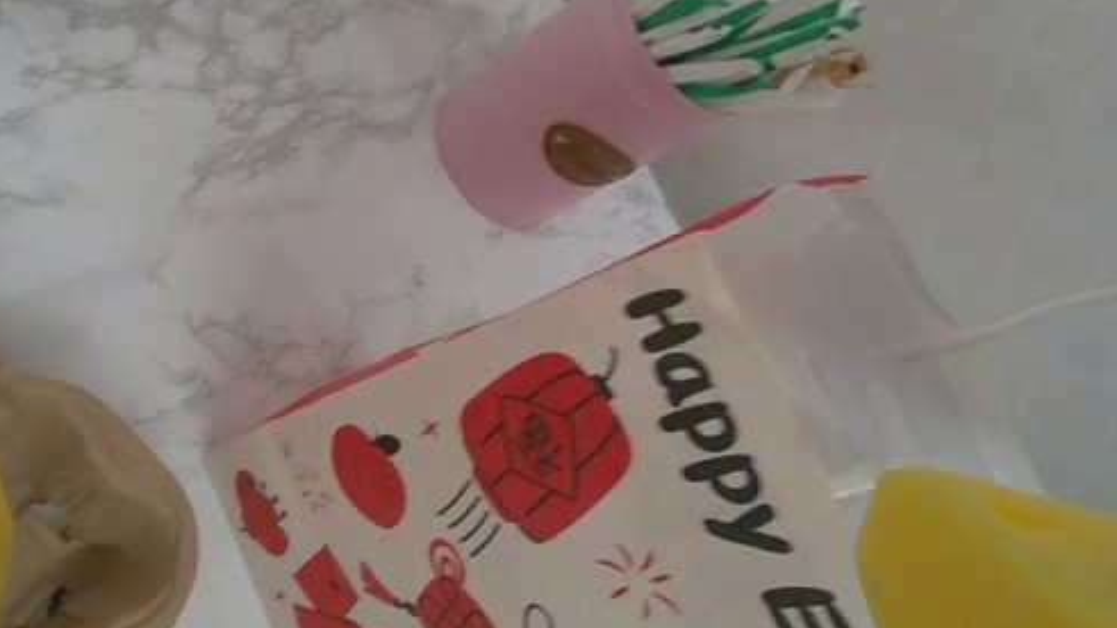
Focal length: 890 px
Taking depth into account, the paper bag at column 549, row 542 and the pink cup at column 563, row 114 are 11 inches apart.
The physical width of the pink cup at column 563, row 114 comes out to 4 inches.
